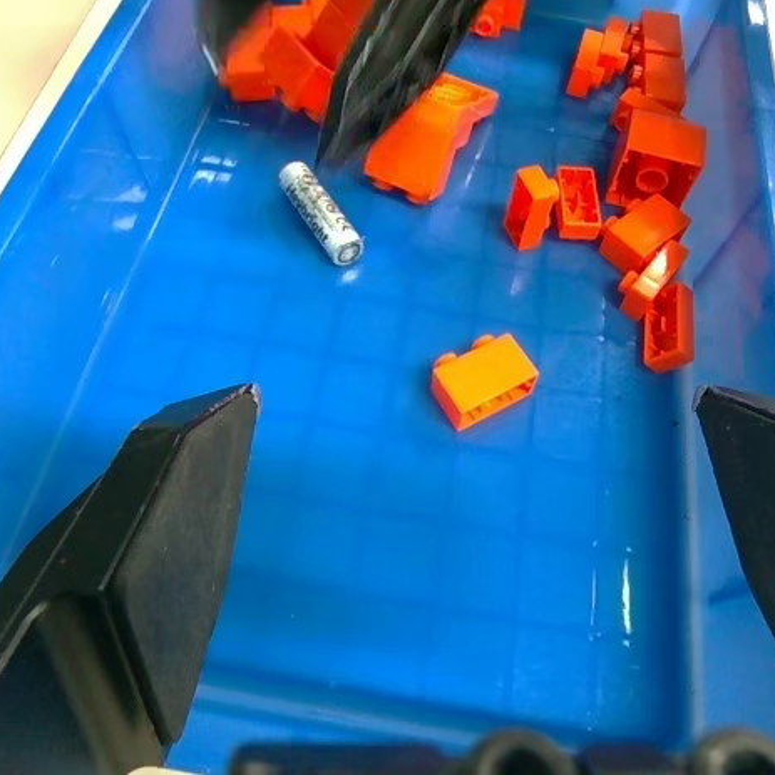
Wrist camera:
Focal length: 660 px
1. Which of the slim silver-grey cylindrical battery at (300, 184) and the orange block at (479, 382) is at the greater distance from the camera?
My answer is the slim silver-grey cylindrical battery.
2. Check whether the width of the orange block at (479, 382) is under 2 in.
Yep
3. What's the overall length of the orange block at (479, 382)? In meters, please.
It comes to about 0.033 m.
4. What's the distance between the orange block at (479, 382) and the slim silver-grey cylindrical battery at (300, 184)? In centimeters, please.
Around 10.3 cm, point to point.
